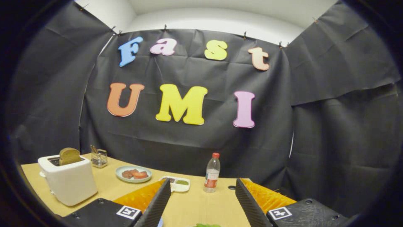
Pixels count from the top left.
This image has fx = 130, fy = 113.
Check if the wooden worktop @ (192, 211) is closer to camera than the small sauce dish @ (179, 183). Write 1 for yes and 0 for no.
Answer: 1
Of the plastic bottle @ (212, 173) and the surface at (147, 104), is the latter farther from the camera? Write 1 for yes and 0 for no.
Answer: 1
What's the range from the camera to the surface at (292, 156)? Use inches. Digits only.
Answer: 31.5
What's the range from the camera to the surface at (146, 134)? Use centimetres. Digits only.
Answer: 91.8
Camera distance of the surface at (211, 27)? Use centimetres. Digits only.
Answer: 108.9
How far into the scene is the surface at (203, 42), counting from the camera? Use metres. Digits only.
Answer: 1.044
